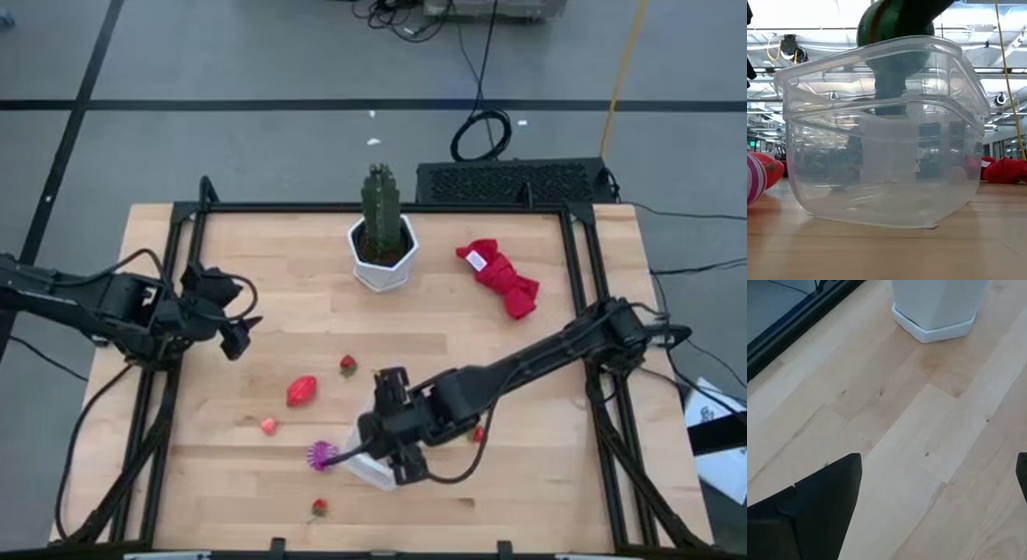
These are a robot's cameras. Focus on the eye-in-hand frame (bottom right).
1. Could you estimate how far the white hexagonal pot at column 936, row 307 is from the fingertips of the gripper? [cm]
Around 25.4 centimetres.
